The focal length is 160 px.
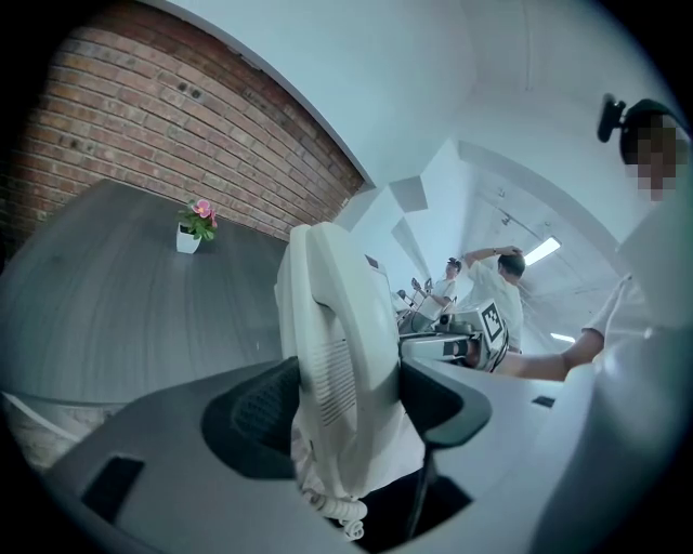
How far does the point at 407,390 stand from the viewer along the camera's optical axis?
7.5 cm

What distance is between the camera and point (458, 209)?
7.143ft

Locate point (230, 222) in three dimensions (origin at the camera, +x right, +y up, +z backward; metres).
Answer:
(-0.601, 0.285, -0.715)

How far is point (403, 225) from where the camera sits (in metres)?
1.609

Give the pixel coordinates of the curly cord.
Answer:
(331, 509)

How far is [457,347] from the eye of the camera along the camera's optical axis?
188mm

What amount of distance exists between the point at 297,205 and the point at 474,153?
1350 mm

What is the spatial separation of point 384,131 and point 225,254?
104.4 centimetres

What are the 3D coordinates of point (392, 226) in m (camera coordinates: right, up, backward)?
(0.391, 0.435, -1.334)

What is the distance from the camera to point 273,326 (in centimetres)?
41.7

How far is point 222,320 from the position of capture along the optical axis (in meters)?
0.316

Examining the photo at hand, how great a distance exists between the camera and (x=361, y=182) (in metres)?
1.084

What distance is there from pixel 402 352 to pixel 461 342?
0.092m

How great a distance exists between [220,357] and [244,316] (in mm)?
135

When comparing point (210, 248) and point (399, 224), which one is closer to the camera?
point (210, 248)

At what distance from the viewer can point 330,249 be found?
0.089 metres

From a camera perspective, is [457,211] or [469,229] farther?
[469,229]

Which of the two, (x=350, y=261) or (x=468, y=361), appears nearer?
(x=350, y=261)
